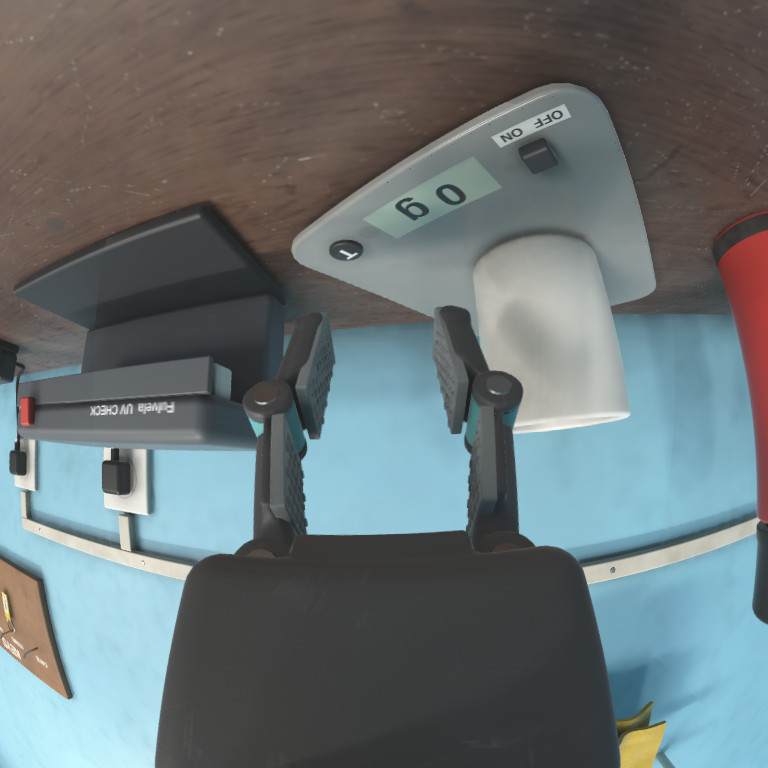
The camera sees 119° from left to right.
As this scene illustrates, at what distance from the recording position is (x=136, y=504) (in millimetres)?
349

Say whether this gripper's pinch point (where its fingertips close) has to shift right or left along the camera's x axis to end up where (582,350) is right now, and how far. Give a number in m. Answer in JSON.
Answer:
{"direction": "right", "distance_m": 0.089}

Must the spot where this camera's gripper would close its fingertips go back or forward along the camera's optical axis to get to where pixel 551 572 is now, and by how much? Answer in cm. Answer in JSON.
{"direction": "back", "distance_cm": 8.7}

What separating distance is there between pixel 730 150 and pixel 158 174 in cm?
27.7

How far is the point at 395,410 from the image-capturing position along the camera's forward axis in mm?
342

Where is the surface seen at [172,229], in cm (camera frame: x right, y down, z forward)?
(-10.8, -7.9, 15.7)

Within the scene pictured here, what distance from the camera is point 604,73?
0.277 feet

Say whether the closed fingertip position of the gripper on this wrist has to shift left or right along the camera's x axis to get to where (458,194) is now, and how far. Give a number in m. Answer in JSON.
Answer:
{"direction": "right", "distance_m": 0.032}

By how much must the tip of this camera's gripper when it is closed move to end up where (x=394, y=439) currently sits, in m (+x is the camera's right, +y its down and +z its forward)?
(0.010, 0.061, 0.201)

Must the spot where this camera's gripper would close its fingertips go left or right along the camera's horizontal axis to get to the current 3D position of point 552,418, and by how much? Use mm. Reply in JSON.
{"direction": "right", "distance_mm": 73}

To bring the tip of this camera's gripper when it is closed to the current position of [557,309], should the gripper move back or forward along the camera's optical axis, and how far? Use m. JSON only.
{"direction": "forward", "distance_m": 0.019}

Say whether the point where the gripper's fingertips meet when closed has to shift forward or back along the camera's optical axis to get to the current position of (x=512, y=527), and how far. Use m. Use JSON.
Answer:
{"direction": "back", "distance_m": 0.059}

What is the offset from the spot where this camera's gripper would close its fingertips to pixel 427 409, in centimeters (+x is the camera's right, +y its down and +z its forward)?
(4.0, 3.4, 20.3)

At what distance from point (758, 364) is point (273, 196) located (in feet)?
0.974

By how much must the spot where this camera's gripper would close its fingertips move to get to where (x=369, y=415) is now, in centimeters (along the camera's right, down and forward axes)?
(-1.3, 4.0, 20.9)

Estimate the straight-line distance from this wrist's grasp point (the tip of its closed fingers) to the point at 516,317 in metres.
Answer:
0.073

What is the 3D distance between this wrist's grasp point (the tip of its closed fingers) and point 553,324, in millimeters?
81

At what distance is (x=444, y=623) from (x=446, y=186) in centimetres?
14.9

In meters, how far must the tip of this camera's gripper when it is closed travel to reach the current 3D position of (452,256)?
0.093

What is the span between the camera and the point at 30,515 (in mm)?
379
